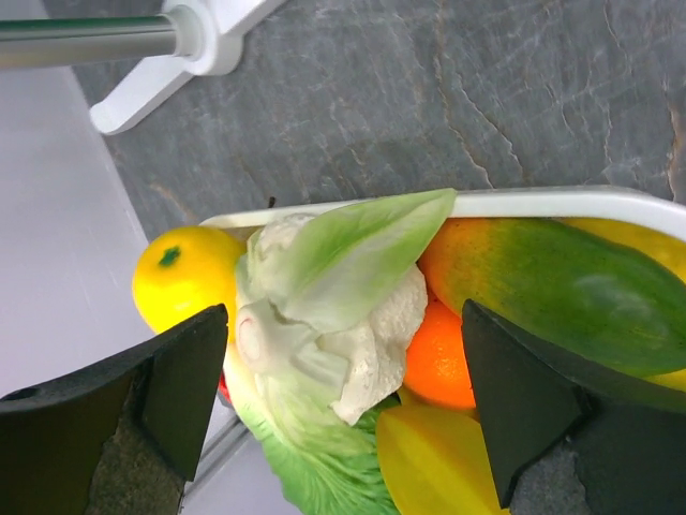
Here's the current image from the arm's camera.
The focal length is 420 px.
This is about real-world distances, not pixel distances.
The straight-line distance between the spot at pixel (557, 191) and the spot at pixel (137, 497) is 16.6 cm.
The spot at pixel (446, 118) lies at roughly 25.7 cm from the camera.
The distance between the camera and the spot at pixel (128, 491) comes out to 8.1 cm.
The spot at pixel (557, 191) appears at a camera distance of 16.4 cm.
